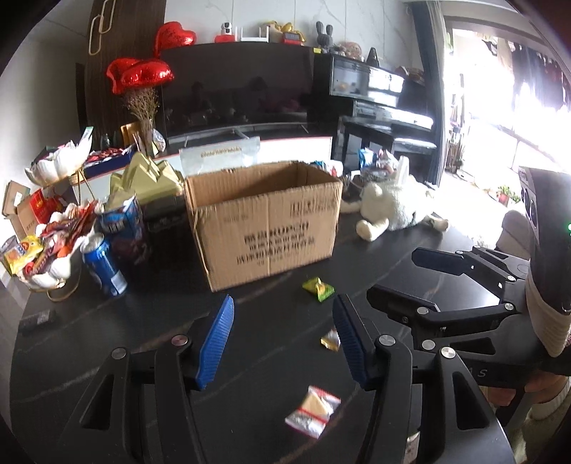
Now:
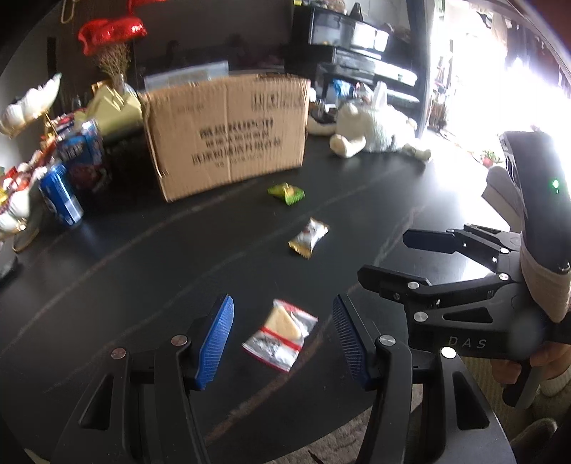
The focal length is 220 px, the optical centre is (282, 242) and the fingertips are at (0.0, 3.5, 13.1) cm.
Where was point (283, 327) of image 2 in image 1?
[315, 408]
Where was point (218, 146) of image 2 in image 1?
[260, 249]
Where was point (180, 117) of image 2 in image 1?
[227, 225]
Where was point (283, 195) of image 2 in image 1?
[316, 292]
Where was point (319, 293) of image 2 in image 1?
[344, 378]
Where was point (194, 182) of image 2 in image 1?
[237, 276]
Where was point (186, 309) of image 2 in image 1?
[239, 391]
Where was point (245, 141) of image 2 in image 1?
[283, 243]
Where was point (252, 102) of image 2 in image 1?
[291, 210]
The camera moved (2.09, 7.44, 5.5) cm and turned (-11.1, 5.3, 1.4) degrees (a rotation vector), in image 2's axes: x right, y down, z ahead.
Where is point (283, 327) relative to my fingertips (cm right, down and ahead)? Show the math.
Same point in image 1: (315, 408)
Lens distortion: too large to triangulate
Estimated depth ≈ 17.6 cm
Right of the camera ≈ 0.1 cm
Down from the camera ≈ 7.2 cm
From the fingertips = (right, down, depth) - fingertips = (0.1, 7.2, 17.6) - (0.0, 3.5, 13.1) = (0.1, 3.7, 4.5) cm
Would the fingertips close on that exact spot? no
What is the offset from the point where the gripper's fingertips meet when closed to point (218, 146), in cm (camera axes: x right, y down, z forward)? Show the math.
Same point in image 1: (260, 249)
Lens distortion: too large to triangulate
Estimated depth ≈ 26.0 cm
Right of the camera ≈ -8.5 cm
Down from the camera ≈ -12.6 cm
From the fingertips = (right, down, depth) - fingertips = (-8.5, -12.6, 26.0) - (0.0, 3.5, 13.1) = (-8.5, -16.1, 12.9) cm
Would the fingertips close on that exact spot? no
